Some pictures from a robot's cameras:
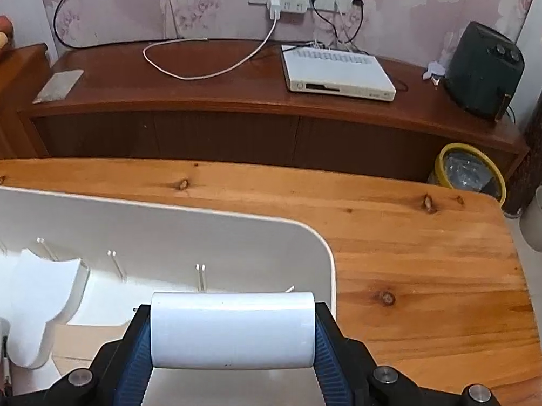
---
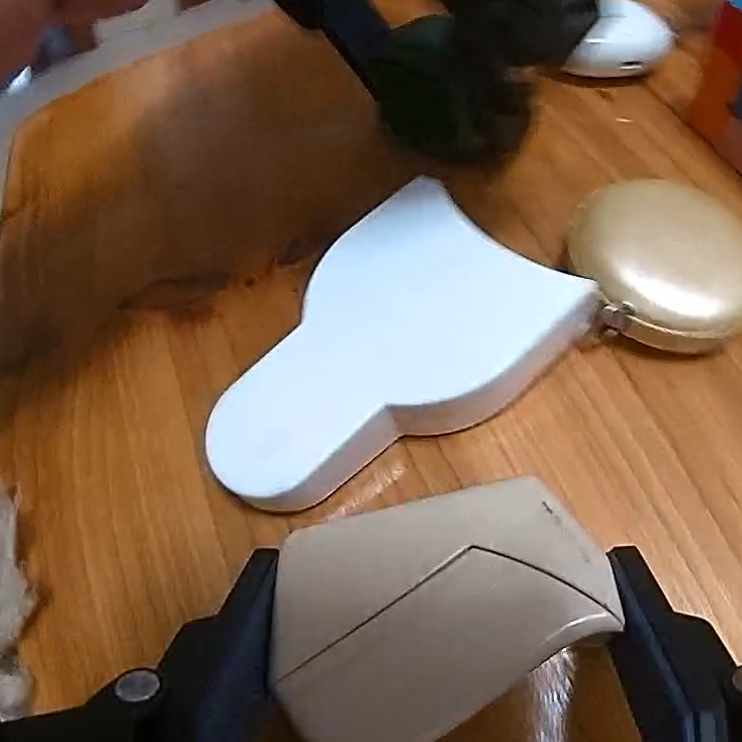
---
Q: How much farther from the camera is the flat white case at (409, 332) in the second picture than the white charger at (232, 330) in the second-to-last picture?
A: 3.2 centimeters
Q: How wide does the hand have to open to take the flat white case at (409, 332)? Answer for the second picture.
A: About 4.7 centimeters
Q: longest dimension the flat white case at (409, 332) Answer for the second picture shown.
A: About 7.7 centimeters
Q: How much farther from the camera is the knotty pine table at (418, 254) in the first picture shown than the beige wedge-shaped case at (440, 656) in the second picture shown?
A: 15.8 centimeters
